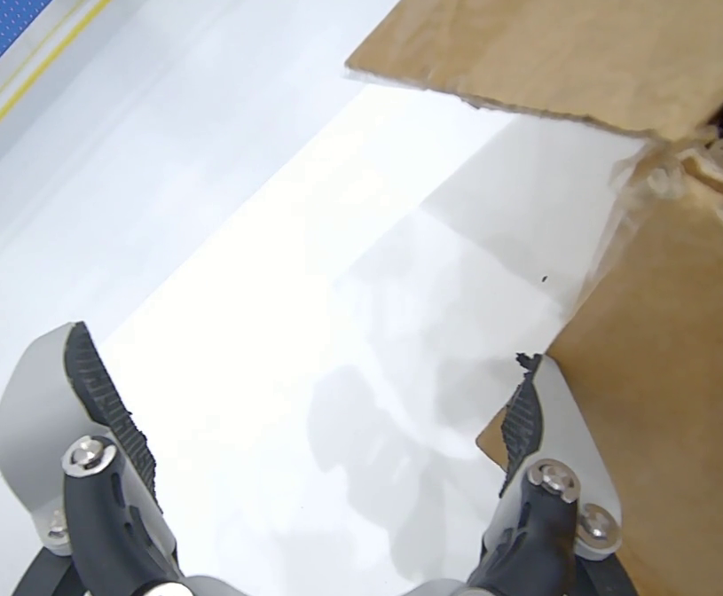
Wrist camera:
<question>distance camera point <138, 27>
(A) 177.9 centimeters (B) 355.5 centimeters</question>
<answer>A</answer>
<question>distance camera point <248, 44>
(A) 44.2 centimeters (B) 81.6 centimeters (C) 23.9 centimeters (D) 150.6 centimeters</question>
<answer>D</answer>
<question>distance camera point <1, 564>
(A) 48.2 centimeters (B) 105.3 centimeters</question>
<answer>B</answer>
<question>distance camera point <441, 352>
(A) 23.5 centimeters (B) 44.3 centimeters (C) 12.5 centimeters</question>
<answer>A</answer>
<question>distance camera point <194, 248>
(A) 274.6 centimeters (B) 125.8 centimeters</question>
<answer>B</answer>
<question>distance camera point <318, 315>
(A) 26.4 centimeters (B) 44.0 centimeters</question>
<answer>A</answer>
